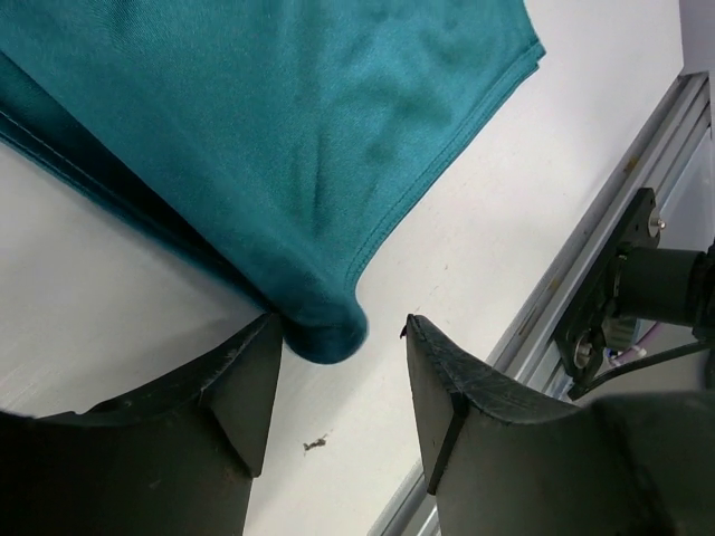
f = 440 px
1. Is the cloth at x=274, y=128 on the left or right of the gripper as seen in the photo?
Left for the cloth at x=274, y=128.
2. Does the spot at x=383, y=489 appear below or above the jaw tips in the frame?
In the frame, the spot at x=383, y=489 is below the jaw tips.
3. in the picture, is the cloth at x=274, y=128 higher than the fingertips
Yes.
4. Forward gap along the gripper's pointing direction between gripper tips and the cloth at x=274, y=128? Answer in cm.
Roughly 6.4 cm ahead of the tips.
